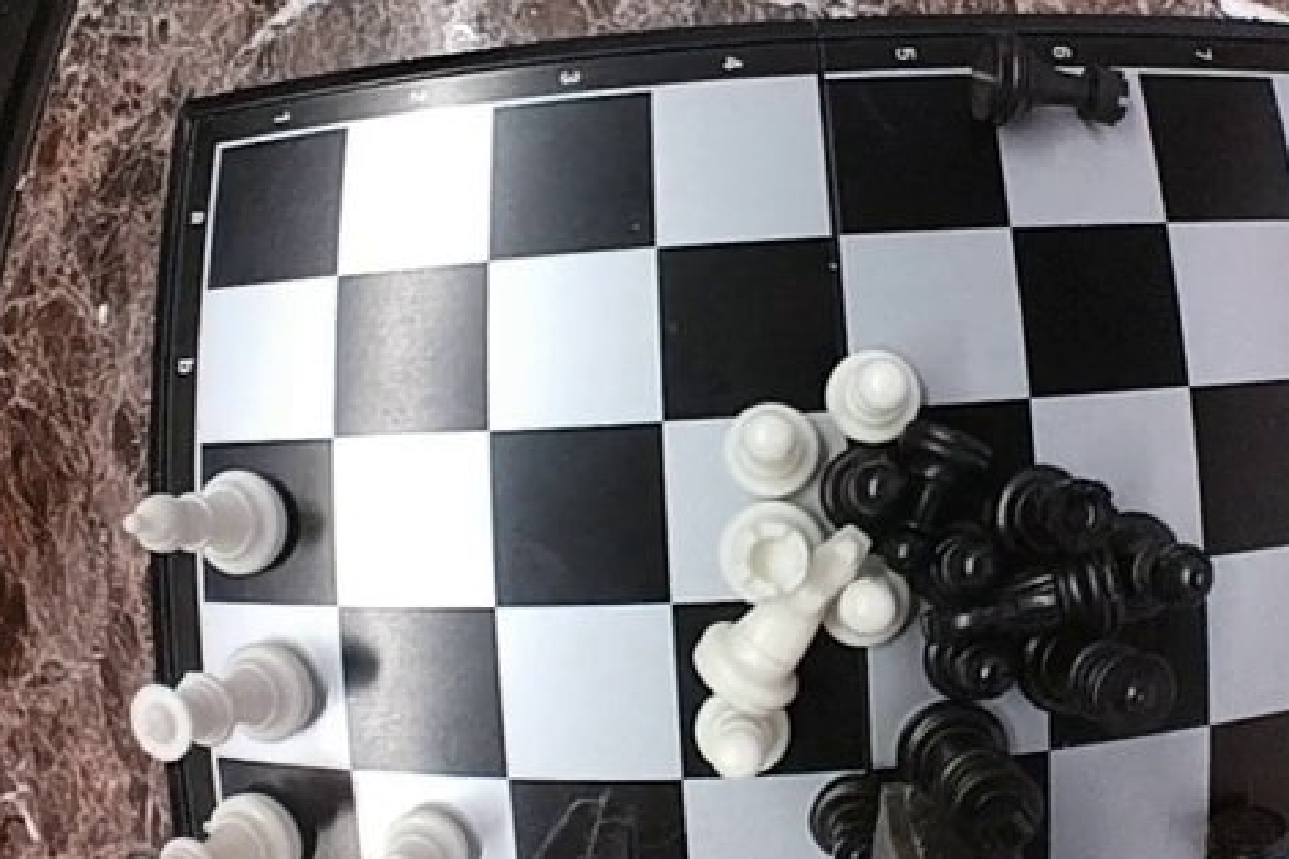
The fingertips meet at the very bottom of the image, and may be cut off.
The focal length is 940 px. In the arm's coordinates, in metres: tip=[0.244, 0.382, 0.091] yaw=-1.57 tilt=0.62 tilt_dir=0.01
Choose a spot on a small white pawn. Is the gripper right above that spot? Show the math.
Small white pawn: pixel (874, 384)
Spot straight below the gripper: (757, 735)
Gap right in the picture ≈ 0.019 m
Gap up in the picture ≈ 0.058 m
Picture right, in the arm's axes = (cos(yaw), sin(yaw)) = (cos(-1.57), sin(-1.57)) = (0.001, -1.000)
Picture up, in the arm's axes = (-sin(yaw), cos(yaw)) = (1.000, 0.001)
Move = gap right * picture right + gap up * picture up = 0.019 * (0.001, -1.000) + 0.058 * (1.000, 0.001) = (0.058, -0.019) m
Target = tip + move = (0.244, 0.382) + (0.058, -0.019) = (0.302, 0.363) m
Length of the move = sqrt(0.058^2 + (-0.019)^2) = 0.061 m
Lined up (within 0.02 m)? 0.061 >= 0.02, so no
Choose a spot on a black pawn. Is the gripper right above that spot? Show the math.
Black pawn: pixel (1246, 835)
Spot straight below the gripper: (757, 735)
Gap right in the picture ≈ 0.086 m
Gap up in the picture ≈ -0.024 m
Picture right, in the arm's axes = (cos(yaw), sin(yaw)) = (cos(-1.57), sin(-1.57)) = (0.001, -1.000)
Picture up, in the arm's axes = (-sin(yaw), cos(yaw)) = (1.000, 0.001)
Move = gap right * picture right + gap up * picture up = 0.086 * (0.001, -1.000) + (-0.024) * (1.000, 0.001) = (-0.024, -0.086) m
Target = tip + move = (0.244, 0.382) + (-0.024, -0.086) = (0.220, 0.296) m
Length of the move = sqrt((-0.024)^2 + (-0.086)^2) = 0.089 m
Lined up (within 0.02 m)? 0.089 >= 0.02, so no
